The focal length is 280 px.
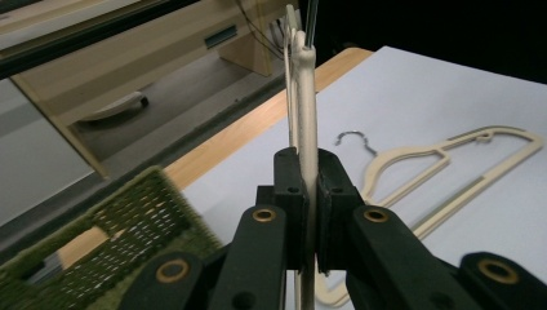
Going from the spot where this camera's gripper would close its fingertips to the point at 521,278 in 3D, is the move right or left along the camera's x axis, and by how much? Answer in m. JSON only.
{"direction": "right", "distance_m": 0.038}

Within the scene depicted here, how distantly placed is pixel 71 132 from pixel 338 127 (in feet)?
4.24

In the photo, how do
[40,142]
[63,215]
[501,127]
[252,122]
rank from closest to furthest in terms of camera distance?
[501,127] → [252,122] → [40,142] → [63,215]

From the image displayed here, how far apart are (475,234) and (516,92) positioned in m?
0.33

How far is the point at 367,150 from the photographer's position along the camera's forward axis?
0.47m

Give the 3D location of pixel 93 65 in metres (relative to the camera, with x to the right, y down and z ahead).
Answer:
(-0.777, -0.387, 1.196)

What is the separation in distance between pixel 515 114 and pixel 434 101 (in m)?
0.12

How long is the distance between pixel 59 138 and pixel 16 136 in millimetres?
139

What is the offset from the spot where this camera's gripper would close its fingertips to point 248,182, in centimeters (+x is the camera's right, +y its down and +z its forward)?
(-5.1, 3.7, 34.1)

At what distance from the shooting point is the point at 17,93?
103.4 cm

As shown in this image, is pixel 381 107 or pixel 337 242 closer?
pixel 337 242

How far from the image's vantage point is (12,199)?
1.18 m

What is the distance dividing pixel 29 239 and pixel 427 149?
157.5 centimetres

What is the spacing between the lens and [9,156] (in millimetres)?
1106

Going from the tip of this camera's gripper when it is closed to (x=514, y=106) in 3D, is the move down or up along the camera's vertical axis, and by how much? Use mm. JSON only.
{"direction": "up", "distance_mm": 92}

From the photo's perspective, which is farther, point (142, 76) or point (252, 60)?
point (252, 60)

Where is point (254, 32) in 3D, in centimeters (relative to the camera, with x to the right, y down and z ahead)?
(-11.4, -72.7, 166.4)

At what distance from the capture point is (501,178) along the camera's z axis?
1.276 feet

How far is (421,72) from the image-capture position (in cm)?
59.8

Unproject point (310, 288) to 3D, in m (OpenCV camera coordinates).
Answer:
(0.012, 0.043, 0.090)

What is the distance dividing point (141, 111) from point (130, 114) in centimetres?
6.7

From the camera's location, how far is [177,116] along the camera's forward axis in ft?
5.58

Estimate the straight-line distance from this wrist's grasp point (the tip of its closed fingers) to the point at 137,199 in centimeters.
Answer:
28.6

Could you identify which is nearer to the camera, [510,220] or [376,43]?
[510,220]

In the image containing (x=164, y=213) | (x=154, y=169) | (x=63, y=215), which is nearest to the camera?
(x=154, y=169)

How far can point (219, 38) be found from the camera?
1.53m

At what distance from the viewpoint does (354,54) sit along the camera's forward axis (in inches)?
28.65
